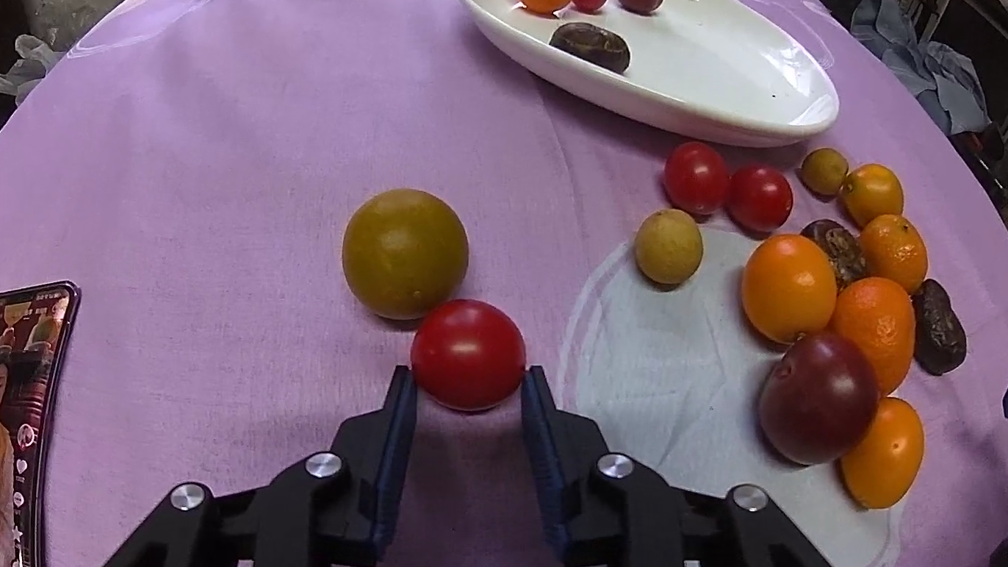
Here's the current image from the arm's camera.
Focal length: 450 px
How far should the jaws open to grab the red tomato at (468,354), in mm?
About 30 mm across.
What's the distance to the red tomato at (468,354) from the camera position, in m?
That's 0.109 m.
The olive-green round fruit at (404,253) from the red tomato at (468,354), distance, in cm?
roughly 3.2 cm
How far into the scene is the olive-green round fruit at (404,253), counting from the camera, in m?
About 0.120 m from the camera.
